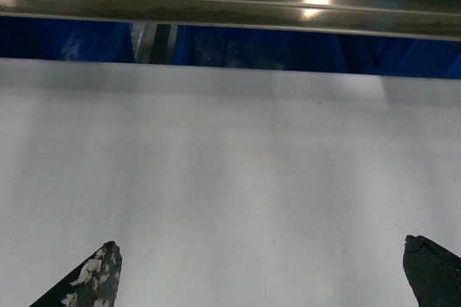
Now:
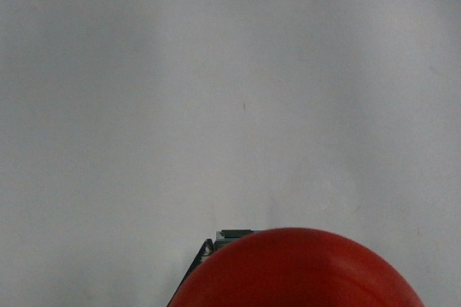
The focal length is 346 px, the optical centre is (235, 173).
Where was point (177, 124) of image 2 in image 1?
[236, 252]
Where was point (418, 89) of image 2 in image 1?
[384, 241]
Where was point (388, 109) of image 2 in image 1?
[365, 253]
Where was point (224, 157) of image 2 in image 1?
[263, 276]
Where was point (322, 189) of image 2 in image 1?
[321, 302]
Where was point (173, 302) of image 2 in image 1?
on the gripper
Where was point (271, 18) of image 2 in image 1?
[296, 185]
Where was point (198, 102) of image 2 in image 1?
[249, 238]
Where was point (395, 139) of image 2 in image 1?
[368, 273]
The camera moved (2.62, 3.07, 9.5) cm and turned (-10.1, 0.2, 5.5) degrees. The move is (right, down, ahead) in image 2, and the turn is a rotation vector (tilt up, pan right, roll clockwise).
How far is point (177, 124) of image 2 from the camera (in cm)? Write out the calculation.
Match in image 1: (236, 252)
Lens distortion: small
Without the rotation = (236, 252) rotated by (10.1, -0.2, -5.5) degrees = (239, 189)
Parallax in y = 189 - 124 = 65 px
Pixels from centre = 189 - 173 = 16 px
Depth = (focal length · move down - pixels from centre · move ahead) / parallax = (346 · 3.07 - 16 · 9.5) / 65 = (1062.22 - 152) / 65 = 910.22 / 65 = 14.0 cm
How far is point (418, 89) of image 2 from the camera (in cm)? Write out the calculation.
Match in image 1: (384, 241)
Lens distortion: small
Without the rotation = (384, 241) rotated by (10.1, -0.2, -5.5) degrees = (383, 165)
Parallax in y = 165 - 89 = 76 px
Pixels from centre = 165 - 173 = -8 px
Depth = (focal length · move down - pixels from centre · move ahead) / parallax = (346 · 3.07 - (-8) · 9.5) / 76 = (1062.22 - (-76)) / 76 = 1138.22 / 76 = 15.0 cm
